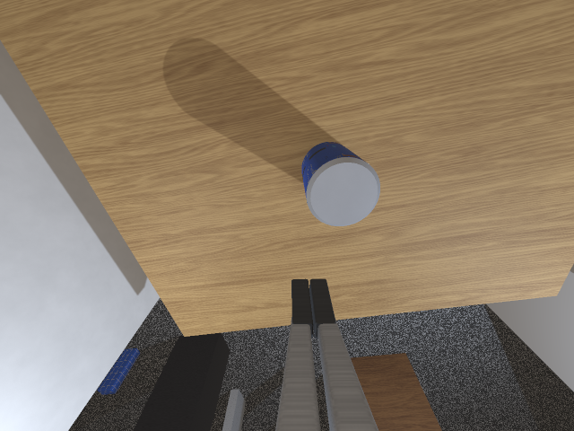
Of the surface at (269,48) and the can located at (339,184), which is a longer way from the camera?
surface at (269,48)
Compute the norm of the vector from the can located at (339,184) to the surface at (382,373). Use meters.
2.113
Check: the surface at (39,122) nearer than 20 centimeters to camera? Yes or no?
No
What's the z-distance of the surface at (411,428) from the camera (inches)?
55.6
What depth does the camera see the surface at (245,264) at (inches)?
15.4
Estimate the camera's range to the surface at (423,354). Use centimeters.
182.8
